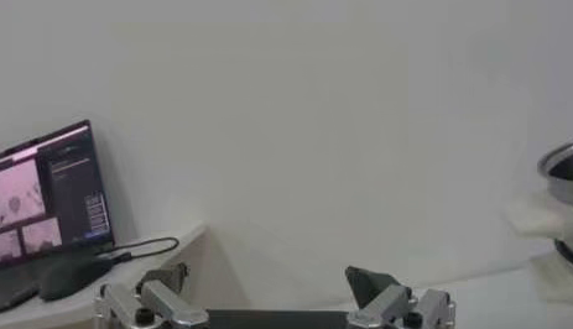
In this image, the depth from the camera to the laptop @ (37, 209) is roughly 84 centimeters.
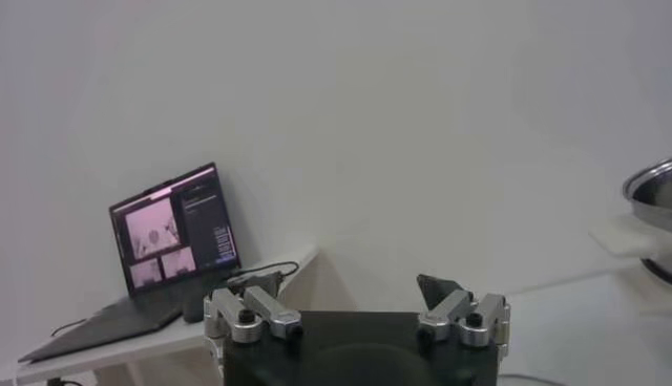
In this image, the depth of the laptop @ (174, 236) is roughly 89 centimeters.
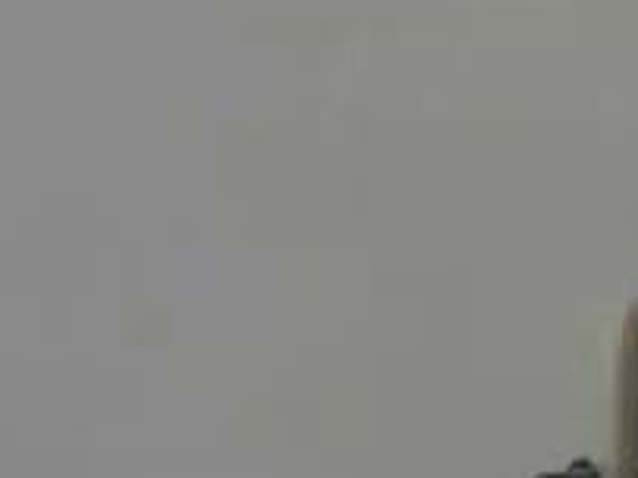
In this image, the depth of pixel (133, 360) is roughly 66 centimeters.
